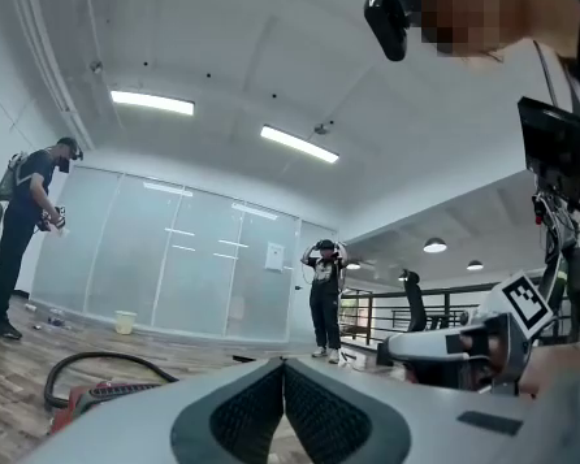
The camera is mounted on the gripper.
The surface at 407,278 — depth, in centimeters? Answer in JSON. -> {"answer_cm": 206.0}
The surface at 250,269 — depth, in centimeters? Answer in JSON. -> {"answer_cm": 328.3}
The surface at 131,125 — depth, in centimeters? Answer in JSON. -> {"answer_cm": 304.3}
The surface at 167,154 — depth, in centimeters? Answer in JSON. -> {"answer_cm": 325.3}
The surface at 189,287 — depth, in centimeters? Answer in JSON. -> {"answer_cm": 277.5}
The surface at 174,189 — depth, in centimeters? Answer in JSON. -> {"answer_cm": 314.8}
